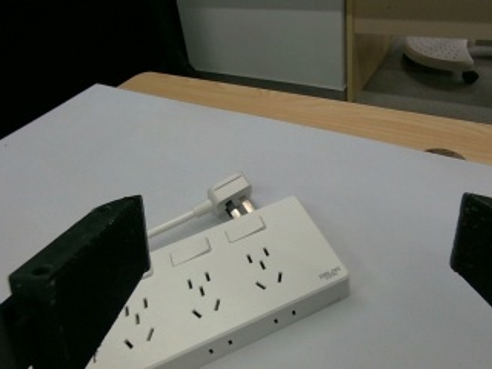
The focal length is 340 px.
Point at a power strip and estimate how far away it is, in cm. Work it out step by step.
Location: (252, 272)
Endpoints: (181, 242), (232, 349)
Apparent size = √((232 - 181)² + (349 - 242)²) = 119 px
Actual size ≈ 8.6 cm
Depth = focal length × actual size / apparent size = 340 × 8.6 / 119 = 24.6 cm
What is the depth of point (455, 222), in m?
0.26
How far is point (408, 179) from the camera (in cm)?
30.4
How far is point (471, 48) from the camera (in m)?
1.80
